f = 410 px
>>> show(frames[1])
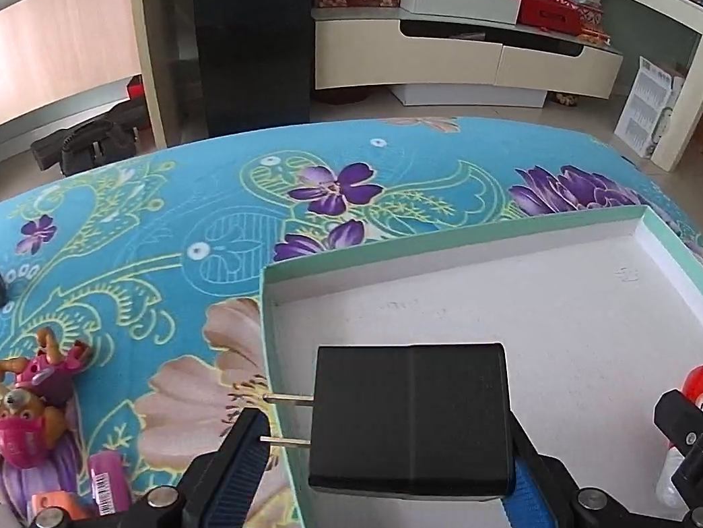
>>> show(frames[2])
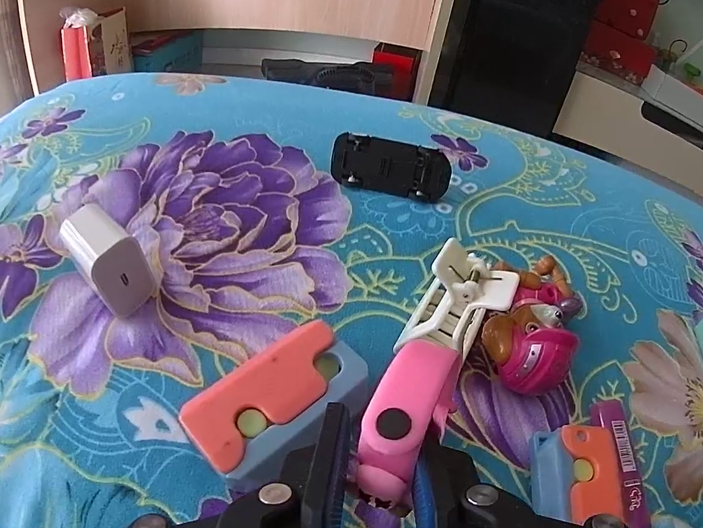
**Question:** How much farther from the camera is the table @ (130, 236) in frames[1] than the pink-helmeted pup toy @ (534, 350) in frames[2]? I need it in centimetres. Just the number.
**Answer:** 9.1

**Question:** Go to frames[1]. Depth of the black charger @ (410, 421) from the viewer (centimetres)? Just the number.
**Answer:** 9.6

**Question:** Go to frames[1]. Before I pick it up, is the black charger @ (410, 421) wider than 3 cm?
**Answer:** Yes

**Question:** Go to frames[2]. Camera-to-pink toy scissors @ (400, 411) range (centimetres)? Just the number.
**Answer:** 10.1

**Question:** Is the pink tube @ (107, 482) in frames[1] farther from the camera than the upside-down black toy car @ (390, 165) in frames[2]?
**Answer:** No

